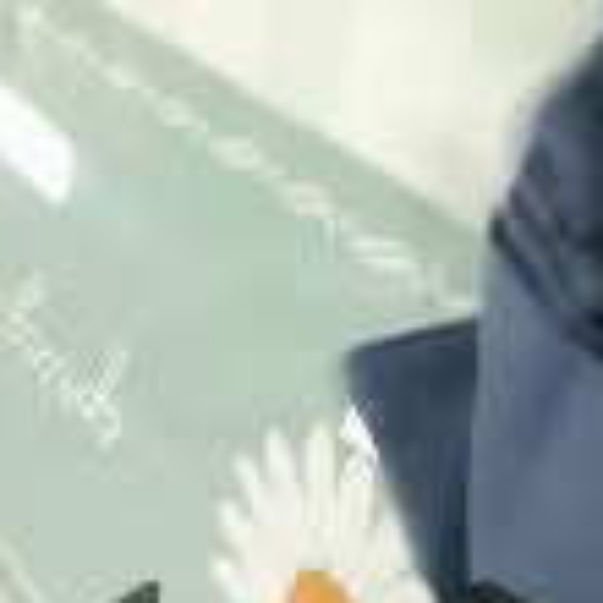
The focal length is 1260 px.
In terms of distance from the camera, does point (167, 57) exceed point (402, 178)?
Yes
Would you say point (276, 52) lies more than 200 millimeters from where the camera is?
Yes
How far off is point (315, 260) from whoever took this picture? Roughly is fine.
Roughly 348 millimeters
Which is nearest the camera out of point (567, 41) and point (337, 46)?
Point (567, 41)
